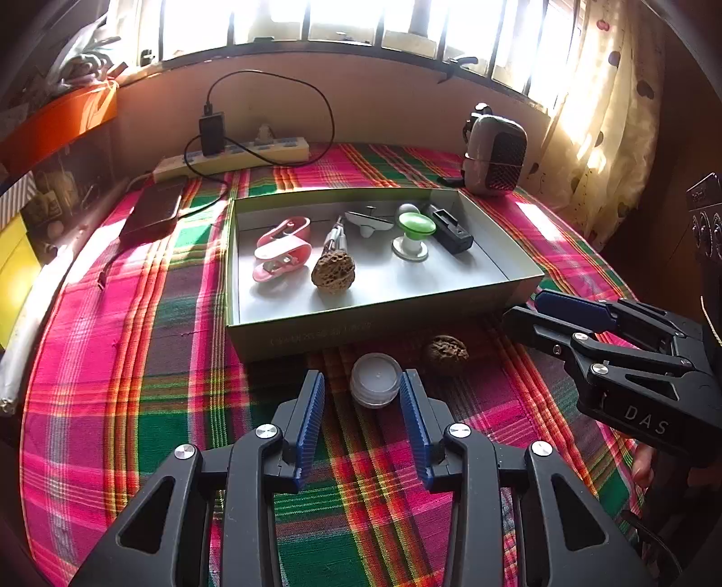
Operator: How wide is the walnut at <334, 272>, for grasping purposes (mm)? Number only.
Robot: 28
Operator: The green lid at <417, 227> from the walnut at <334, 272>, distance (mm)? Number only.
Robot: 86
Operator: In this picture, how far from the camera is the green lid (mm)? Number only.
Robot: 220
